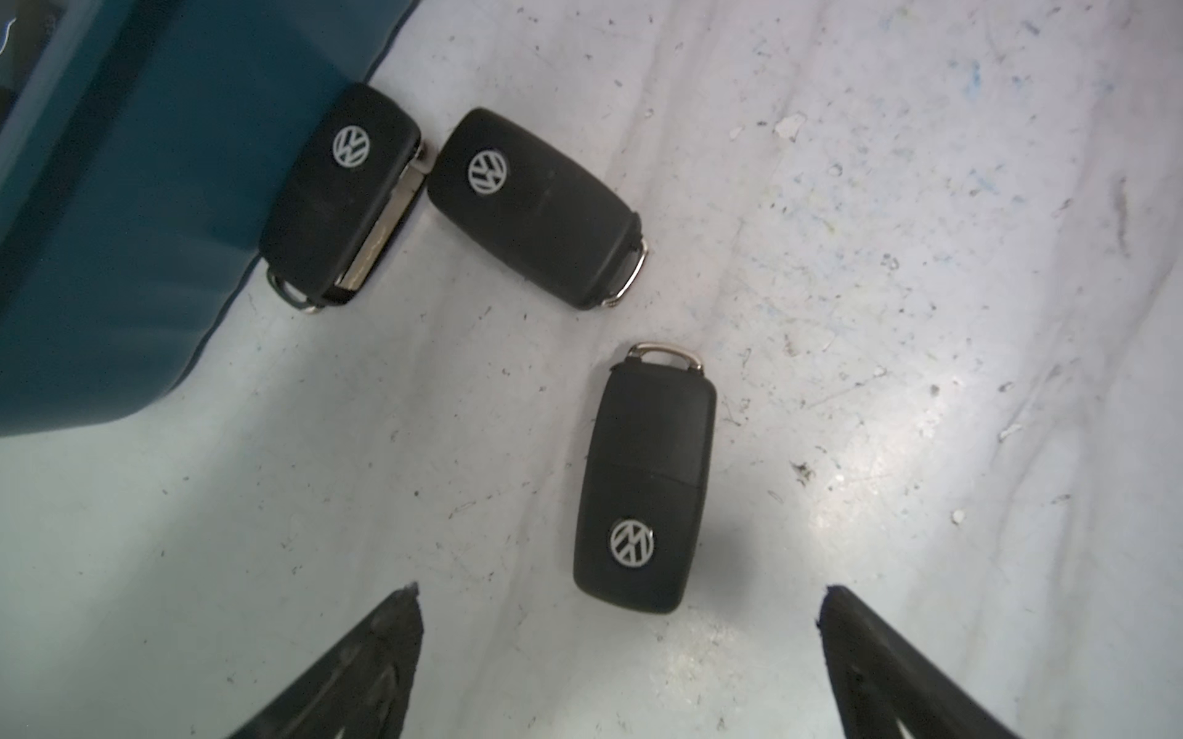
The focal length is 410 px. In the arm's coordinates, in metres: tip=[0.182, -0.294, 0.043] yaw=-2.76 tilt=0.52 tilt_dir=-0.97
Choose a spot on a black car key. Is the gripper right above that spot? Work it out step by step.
Black car key: at (642, 499)
Going straight down, the gripper lands at: (608, 572)
Offset right in the image ~ 0.010 m
Offset up in the image ~ 0.019 m
Image right, in the arm's axes = (cos(yaw), sin(yaw)) = (cos(-2.76), sin(-2.76)) = (-0.928, -0.372)
Image up, in the arm's axes = (-sin(yaw), cos(yaw)) = (0.372, -0.928)
Move = offset right * image right + offset up * image up = 0.010 * (-0.928, -0.372) + 0.019 * (0.372, -0.928) = (-0.002, -0.021) m
New position = tip + move = (0.182, -0.294) + (-0.002, -0.021) = (0.180, -0.315) m
Distance to move = sqrt((-0.002)**2 + (-0.021)**2) = 0.021 m
Lined up (within 0.02 m)? 0.021 >= 0.02, so no
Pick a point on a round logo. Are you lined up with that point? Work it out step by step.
Round logo: at (630, 540)
Going straight down, the gripper lands at: (608, 572)
Offset right in the image ~ 0.007 m
Offset up in the image ~ 0.008 m
Image right, in the arm's axes = (cos(yaw), sin(yaw)) = (cos(-2.76), sin(-2.76)) = (-0.928, -0.372)
Image up, in the arm's axes = (-sin(yaw), cos(yaw)) = (0.372, -0.928)
Move = offset right * image right + offset up * image up = 0.007 * (-0.928, -0.372) + 0.008 * (0.372, -0.928) = (-0.004, -0.010) m
New position = tip + move = (0.182, -0.294) + (-0.004, -0.010) = (0.178, -0.304) m
Distance to move = sqrt((-0.004)**2 + (-0.010)**2) = 0.011 m
Lined up (within 0.02 m)? 0.011 < 0.02, so yes
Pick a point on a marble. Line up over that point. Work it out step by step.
Marble: at (901, 180)
Going straight down, the gripper lands at: (608, 572)
Offset right in the image ~ 0.081 m
Offset up in the image ~ 0.100 m
Image right, in the arm's axes = (cos(yaw), sin(yaw)) = (cos(-2.76), sin(-2.76)) = (-0.928, -0.372)
Image up, in the arm's axes = (-sin(yaw), cos(yaw)) = (0.372, -0.928)
Move = offset right * image right + offset up * image up = 0.081 * (-0.928, -0.372) + 0.100 * (0.372, -0.928) = (-0.038, -0.123) m
New position = tip + move = (0.182, -0.294) + (-0.038, -0.123) = (0.144, -0.417) m
Distance to move = sqrt((-0.038)**2 + (-0.123)**2) = 0.129 m
Already lined up (within 0.02 m)? 0.129 >= 0.02, so no
